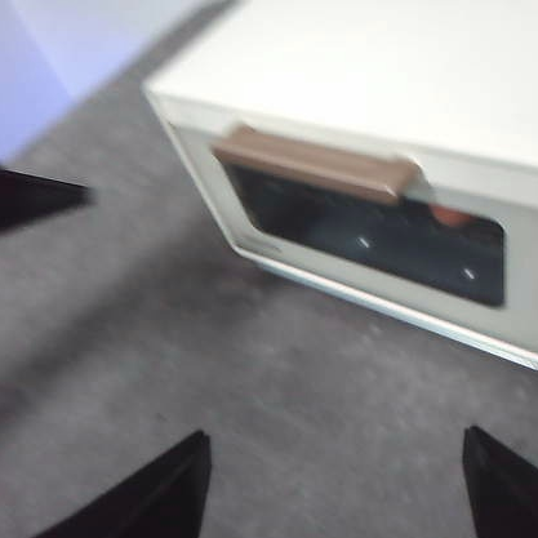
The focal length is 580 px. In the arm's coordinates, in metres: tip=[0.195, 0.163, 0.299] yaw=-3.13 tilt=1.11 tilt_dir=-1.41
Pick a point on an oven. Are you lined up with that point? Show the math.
Oven: at (428, 78)
Spot straight below the gripper: below the picture
Gap right in the picture ≈ 0.034 m
Gap up in the picture ≈ 0.250 m
Picture right, in the arm's axes = (cos(yaw), sin(yaw)) = (cos(-3.13), sin(-3.13)) = (-1.000, -0.012)
Picture up, in the arm's axes = (-sin(yaw), cos(yaw)) = (0.012, -1.000)
Move = gap right · picture right + gap up · picture up = 0.034 · (-1.000, -0.012) + 0.250 · (0.012, -1.000) = (-0.031, -0.250) m
New position = tip + move = (0.195, 0.163) + (-0.031, -0.250) = (0.164, -0.087) m
Distance to move = √((-0.031)² + (-0.250)²) = 0.252 m
Lined up (within 0.02 m)? 0.252 ≥ 0.02, so no
